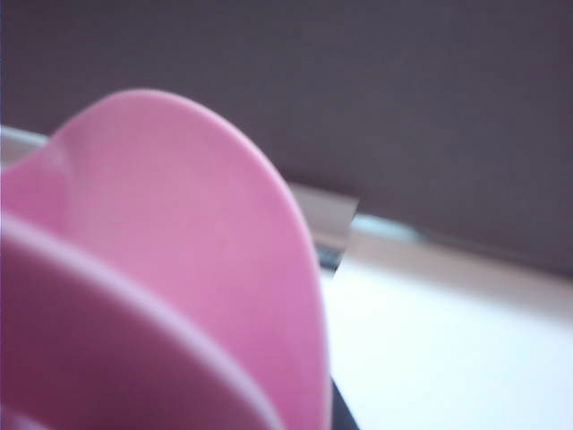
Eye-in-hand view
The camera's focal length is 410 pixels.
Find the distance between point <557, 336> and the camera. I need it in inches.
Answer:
It's about 18.2 inches away.
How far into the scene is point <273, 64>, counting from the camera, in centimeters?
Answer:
Around 51.2 centimeters.
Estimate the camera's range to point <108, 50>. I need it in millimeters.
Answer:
Somewhere near 563 millimeters.
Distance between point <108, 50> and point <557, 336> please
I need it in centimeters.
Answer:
approx 66.9 centimeters
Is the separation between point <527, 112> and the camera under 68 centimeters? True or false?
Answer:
true
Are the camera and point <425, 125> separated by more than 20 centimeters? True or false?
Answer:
true
